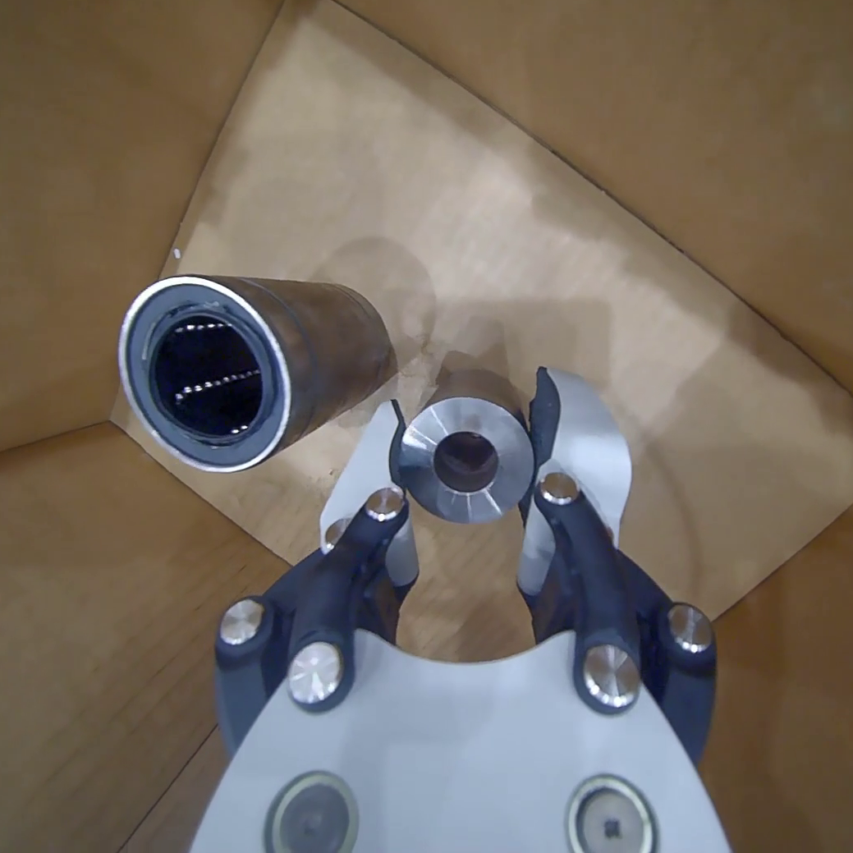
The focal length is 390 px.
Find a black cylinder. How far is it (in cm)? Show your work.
Pixel: (229, 369)
Edge pixels: (137, 414), (348, 288)
Size in the image = √((348 − 137)² + (414 − 288)²) = 246 px
Real size ≈ 7.5 cm
Depth = focal length × real size ÷ size in the image = 390 × 7.5 ÷ 246 = 11.9 cm
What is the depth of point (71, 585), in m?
0.131
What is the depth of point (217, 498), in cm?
18.9
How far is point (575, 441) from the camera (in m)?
0.091
